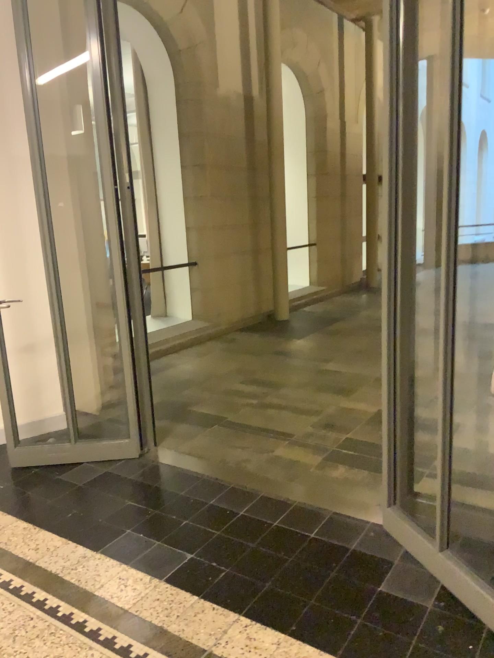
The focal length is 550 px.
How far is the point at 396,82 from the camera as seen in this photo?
2.19 m

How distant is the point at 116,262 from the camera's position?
10.9ft

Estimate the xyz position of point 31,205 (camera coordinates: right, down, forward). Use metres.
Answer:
(-1.43, -0.77, 3.63)

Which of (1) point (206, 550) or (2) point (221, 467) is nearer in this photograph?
(1) point (206, 550)

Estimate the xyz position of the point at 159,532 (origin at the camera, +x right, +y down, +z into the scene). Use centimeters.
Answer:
(-42, 102, 264)

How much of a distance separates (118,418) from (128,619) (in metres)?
2.04

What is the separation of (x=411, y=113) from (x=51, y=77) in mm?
2642

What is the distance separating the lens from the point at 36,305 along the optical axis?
12.7 ft

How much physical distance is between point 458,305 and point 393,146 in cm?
76

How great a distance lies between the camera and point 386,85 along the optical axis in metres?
2.21

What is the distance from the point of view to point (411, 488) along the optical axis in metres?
2.63

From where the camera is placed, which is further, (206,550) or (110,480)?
(110,480)

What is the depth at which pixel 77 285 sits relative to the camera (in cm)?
436

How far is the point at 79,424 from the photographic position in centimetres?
389

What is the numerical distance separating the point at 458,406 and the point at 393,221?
843 millimetres

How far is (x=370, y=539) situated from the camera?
8.12 ft

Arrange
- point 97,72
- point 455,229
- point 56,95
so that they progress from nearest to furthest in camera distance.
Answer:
1. point 455,229
2. point 97,72
3. point 56,95

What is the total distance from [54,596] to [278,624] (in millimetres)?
932

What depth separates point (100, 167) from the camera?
3100mm

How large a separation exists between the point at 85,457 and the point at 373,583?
199cm

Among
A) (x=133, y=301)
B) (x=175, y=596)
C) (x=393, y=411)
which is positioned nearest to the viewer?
(x=175, y=596)

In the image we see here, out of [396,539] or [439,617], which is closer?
[439,617]

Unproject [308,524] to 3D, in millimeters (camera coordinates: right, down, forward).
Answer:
(302, 974, 2625)
